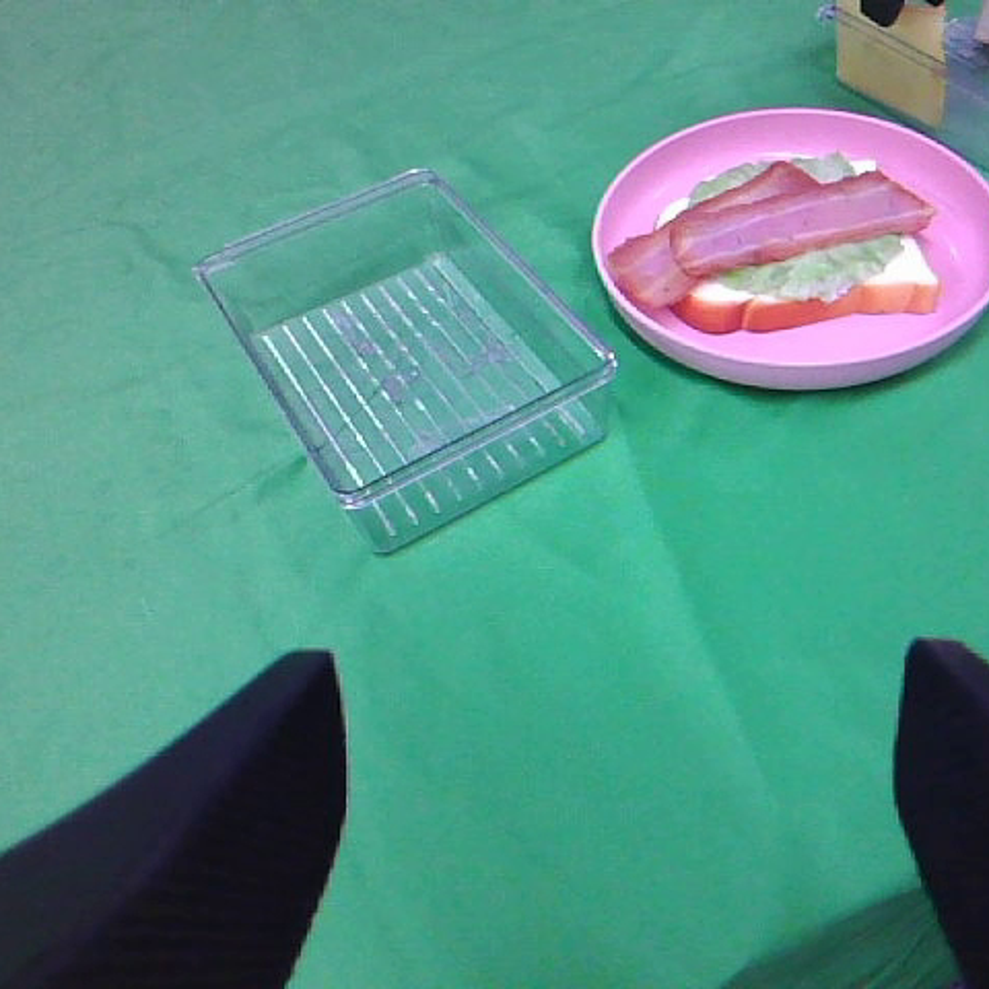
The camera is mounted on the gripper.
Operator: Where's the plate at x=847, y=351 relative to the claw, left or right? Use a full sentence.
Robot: To grasp the plate at x=847, y=351, the jaws have to slide right.
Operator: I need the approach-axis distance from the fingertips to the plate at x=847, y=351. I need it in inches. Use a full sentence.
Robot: The approach depth from the fingertips to the plate at x=847, y=351 is about 15.0in.
